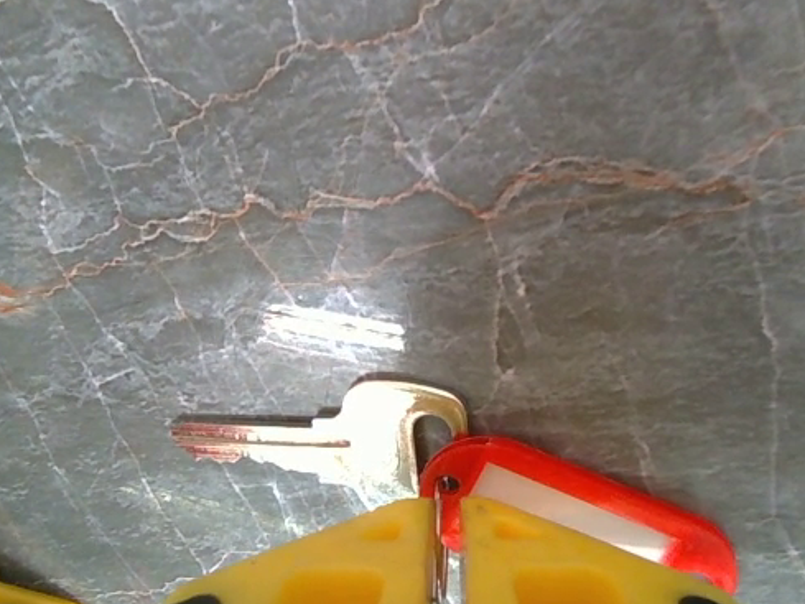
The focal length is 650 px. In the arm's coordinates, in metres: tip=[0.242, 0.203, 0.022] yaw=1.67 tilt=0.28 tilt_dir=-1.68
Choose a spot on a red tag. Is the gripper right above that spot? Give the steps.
Red tag: pixel (588, 506)
Where the gripper would land: (462, 490)
Gap right in the picture ≈ 0.019 m
Gap up in the picture ≈ 0.003 m
Picture right, in the arm's axes = (cos(yaw), sin(yaw)) = (cos(1.67), sin(1.67)) = (-0.099, 0.995)
Picture up, in the arm's axes = (-sin(yaw), cos(yaw)) = (-0.995, -0.099)
Move = gap right × picture right + gap up × picture up = 0.019 × (-0.099, 0.995) + 0.003 × (-0.995, -0.099) = (-0.005, 0.019) m
Target = tip + move = (0.242, 0.203) + (-0.005, 0.019) = (0.237, 0.222) m
Distance to move = √((-0.005)² + 0.019²) = 0.01965 m
Lined up (within 0.02 m)? 0.01965 < 0.02, so yes
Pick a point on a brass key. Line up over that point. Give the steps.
Brass key: pixel (326, 435)
Where the gripper would land: (462, 490)
Gap right in the picture ≈ -0.022 m
Gap up in the picture ≈ 0.007 m
Picture right, in the arm's axes = (cos(yaw), sin(yaw)) = (cos(1.67), sin(1.67)) = (-0.099, 0.995)
Picture up, in the arm's axes = (-sin(yaw), cos(yaw)) = (-0.995, -0.099)
Move = gap right × picture right + gap up × picture up = -0.022 × (-0.099, 0.995) + 0.007 × (-0.995, -0.099) = (-0.005, -0.023) m
Target = tip + move = (0.242, 0.203) + (-0.005, -0.023) = (0.237, 0.180) m
Distance to move = √((-0.005)² + (-0.023)²) = 0.024 m
Lined up before moving (within 0.02 m)? 0.024 ≥ 0.02, so no
